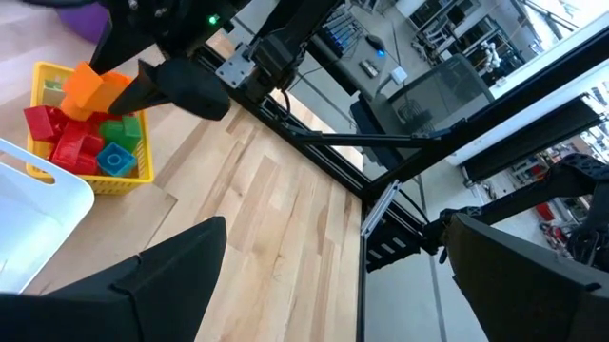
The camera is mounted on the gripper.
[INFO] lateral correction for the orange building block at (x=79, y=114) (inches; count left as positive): 10
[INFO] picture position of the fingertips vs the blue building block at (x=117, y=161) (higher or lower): lower
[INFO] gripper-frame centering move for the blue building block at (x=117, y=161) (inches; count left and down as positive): 9, 2
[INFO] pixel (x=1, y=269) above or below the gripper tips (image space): below
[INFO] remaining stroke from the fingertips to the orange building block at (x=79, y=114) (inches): 9
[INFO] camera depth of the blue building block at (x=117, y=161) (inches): 14
